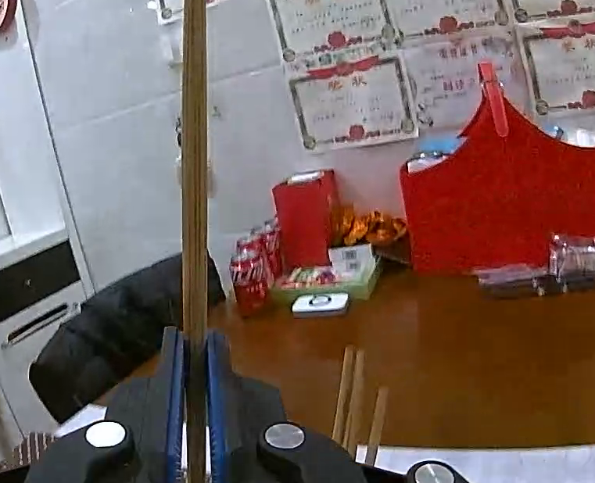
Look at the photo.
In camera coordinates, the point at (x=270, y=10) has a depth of 104.2 centimeters.
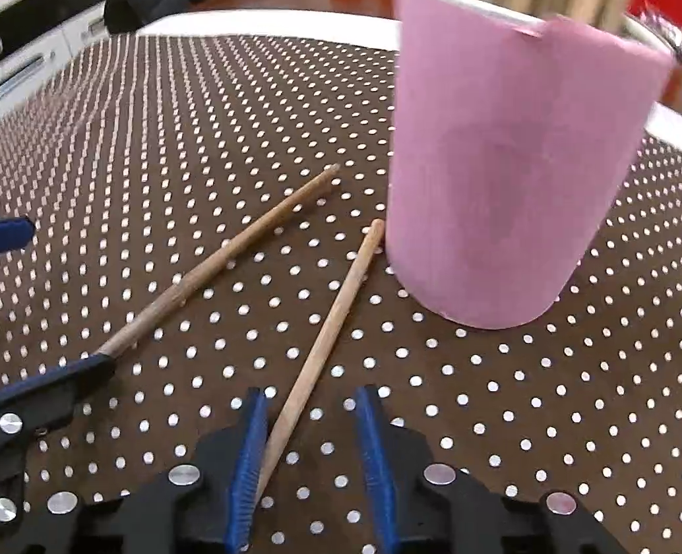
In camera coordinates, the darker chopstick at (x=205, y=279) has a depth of 16.1 centimeters.
